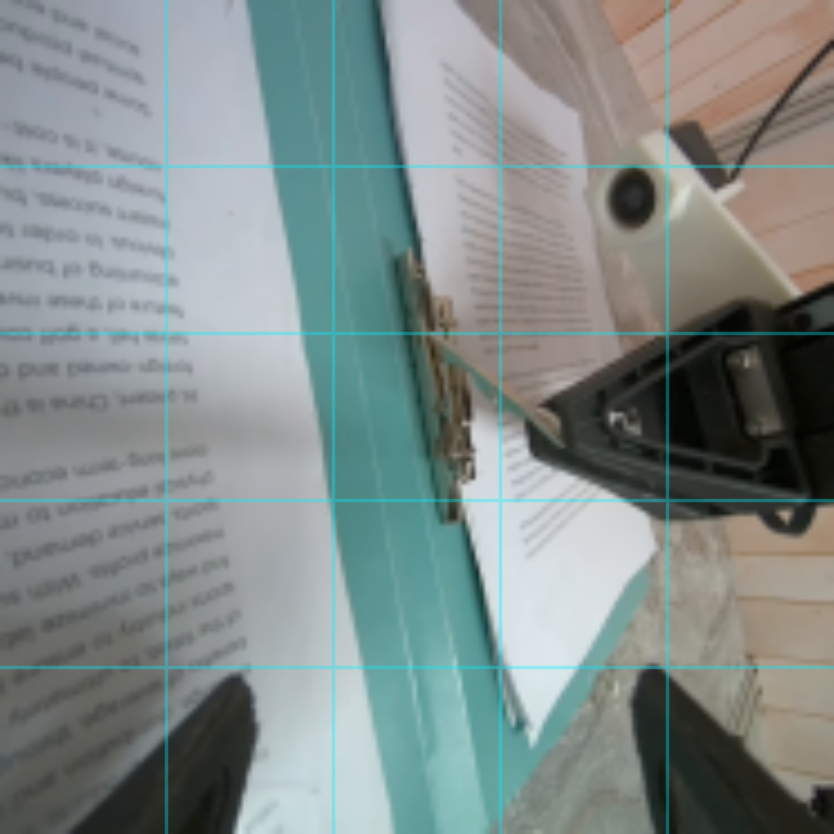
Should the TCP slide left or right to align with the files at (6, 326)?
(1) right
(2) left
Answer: (2) left
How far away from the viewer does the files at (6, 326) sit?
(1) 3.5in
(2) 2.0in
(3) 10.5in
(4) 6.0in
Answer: (1) 3.5in
